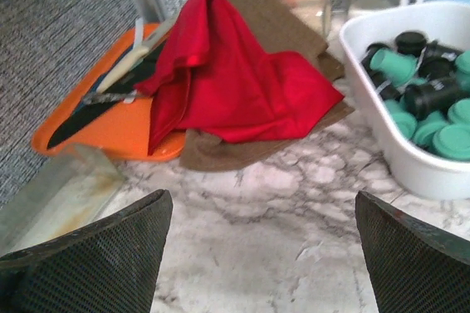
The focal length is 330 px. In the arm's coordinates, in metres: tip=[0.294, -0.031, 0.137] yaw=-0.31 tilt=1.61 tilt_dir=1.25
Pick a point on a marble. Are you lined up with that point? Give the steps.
Marble: at (264, 276)
Spot straight below the gripper: (281, 297)
Error right in the picture ≈ -0.014 m
Error up in the picture ≈ 0.017 m
Picture right, in the arm's axes = (cos(yaw), sin(yaw)) = (cos(-0.31), sin(-0.31)) = (0.952, -0.305)
Picture up, in the arm's axes = (-sin(yaw), cos(yaw)) = (0.305, 0.952)
Move = error right · picture right + error up · picture up = -0.014 · (0.952, -0.305) + 0.017 · (0.305, 0.952) = (-0.008, 0.020) m
Goal = tip + move = (0.294, -0.031) + (-0.008, 0.020) = (0.286, -0.011) m
Distance to move = √((-0.008)² + 0.020²) = 0.022 m
Lined up (within 0.02 m)? 0.022 ≥ 0.02, so no
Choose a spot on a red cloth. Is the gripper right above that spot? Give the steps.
Red cloth: at (214, 84)
Spot straight below the gripper: (281, 297)
Error right in the picture ≈ -0.049 m
Error up in the picture ≈ 0.170 m
Picture right, in the arm's axes = (cos(yaw), sin(yaw)) = (cos(-0.31), sin(-0.31)) = (0.952, -0.305)
Picture up, in the arm's axes = (-sin(yaw), cos(yaw)) = (0.305, 0.952)
Move = error right · picture right + error up · picture up = -0.049 · (0.952, -0.305) + 0.170 · (0.305, 0.952) = (0.005, 0.177) m
Goal = tip + move = (0.294, -0.031) + (0.005, 0.177) = (0.299, 0.146) m
Distance to move = √(0.005² + 0.177²) = 0.177 m
Lined up (within 0.02 m)? 0.177 ≥ 0.02, so no
